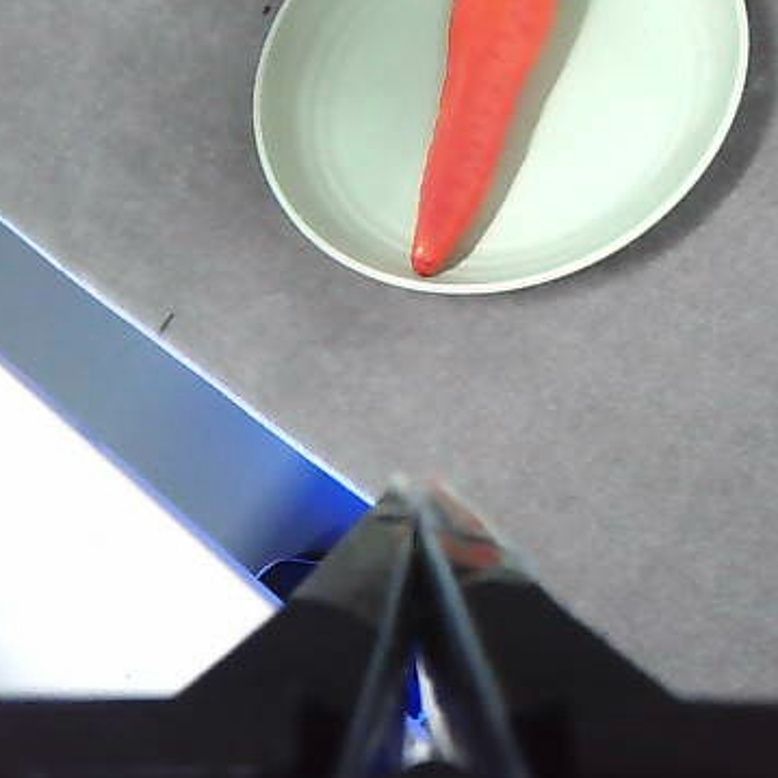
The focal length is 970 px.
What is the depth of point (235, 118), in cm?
45.0
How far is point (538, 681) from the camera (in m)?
0.082
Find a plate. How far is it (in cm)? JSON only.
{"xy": [640, 87], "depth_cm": 40.0}
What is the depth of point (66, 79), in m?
0.485
